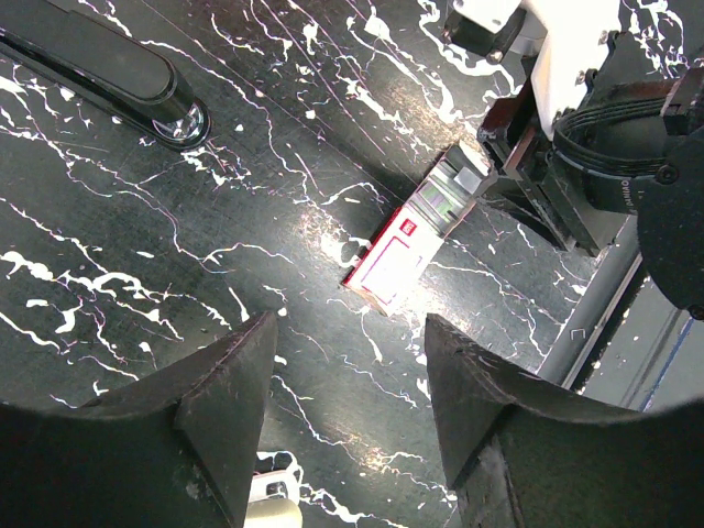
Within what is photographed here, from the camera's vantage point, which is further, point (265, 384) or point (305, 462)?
point (305, 462)

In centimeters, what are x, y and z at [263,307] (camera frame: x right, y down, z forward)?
(-6.1, 2.7, 29.1)

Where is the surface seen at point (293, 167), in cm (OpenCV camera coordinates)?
(-4.1, -6.8, 29.3)

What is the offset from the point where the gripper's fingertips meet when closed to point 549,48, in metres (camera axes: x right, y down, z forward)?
(0.074, -0.100, 0.008)

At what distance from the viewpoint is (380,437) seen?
313 mm

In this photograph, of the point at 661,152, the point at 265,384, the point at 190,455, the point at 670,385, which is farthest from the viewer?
the point at 670,385

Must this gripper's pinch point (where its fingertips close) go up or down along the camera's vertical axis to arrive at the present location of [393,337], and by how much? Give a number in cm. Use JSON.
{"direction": "down", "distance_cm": 3.1}

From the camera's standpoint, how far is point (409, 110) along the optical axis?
1.017 ft

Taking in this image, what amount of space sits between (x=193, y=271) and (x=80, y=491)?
243mm

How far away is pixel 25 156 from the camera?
0.26m

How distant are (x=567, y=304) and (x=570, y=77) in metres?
0.22

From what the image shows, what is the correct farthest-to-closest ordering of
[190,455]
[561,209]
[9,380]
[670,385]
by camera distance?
[670,385] > [9,380] > [561,209] > [190,455]

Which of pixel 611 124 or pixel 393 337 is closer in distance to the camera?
pixel 611 124

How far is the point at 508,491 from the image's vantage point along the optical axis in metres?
0.07

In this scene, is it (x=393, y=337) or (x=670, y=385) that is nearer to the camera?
(x=393, y=337)

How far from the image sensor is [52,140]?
260 mm

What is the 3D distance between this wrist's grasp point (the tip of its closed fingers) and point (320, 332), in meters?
0.15

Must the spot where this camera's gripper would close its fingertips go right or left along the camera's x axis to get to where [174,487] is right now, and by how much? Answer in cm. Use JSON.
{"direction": "left", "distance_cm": 2.7}

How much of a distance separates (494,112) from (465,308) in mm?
169

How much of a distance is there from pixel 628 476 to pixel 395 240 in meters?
0.26

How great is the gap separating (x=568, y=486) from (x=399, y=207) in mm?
261

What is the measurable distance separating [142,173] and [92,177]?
29 millimetres

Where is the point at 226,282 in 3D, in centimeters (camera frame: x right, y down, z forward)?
(-8.5, 0.9, 28.6)

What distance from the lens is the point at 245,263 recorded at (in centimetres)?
28.8

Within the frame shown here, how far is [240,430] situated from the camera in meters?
0.11

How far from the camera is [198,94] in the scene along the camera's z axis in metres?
0.28

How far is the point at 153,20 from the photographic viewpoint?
270mm
